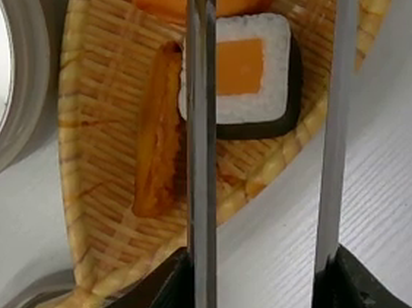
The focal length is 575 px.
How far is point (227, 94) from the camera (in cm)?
20.2
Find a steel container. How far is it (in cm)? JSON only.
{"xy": [28, 44], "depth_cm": 19.6}
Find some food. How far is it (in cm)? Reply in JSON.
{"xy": [241, 73], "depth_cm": 20.2}
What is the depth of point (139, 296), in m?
0.11
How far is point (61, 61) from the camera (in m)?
0.21
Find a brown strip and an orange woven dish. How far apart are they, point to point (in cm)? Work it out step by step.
Brown strip: at (160, 132), depth ≈ 21.3 cm
Orange woven dish: at (101, 60), depth ≈ 21.9 cm
Difference across the image ≈ 3.7 cm
Depth difference = 21.9 − 21.3 = 0.6 cm
Distance = √(difference across the image² + depth difference²) = √(3.7² + 0.6²) = 3.7 cm
